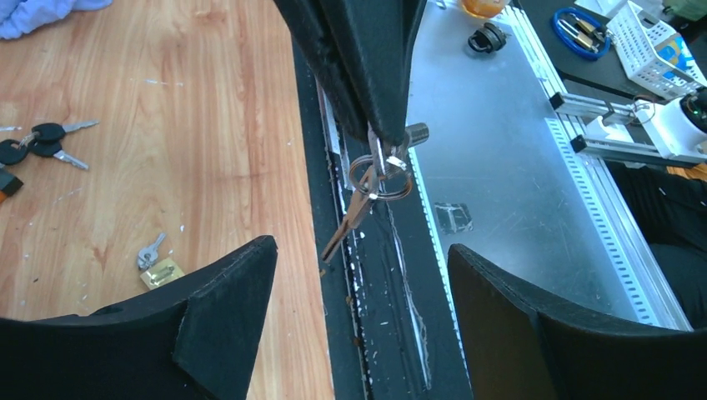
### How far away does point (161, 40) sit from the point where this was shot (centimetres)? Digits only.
45.1

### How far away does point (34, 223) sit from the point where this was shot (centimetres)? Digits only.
31.3

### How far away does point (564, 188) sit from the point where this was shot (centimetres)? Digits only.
63.4

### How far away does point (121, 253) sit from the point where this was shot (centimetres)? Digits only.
32.8

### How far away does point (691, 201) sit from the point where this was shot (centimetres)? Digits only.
84.4

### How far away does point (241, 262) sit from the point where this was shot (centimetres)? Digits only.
11.2

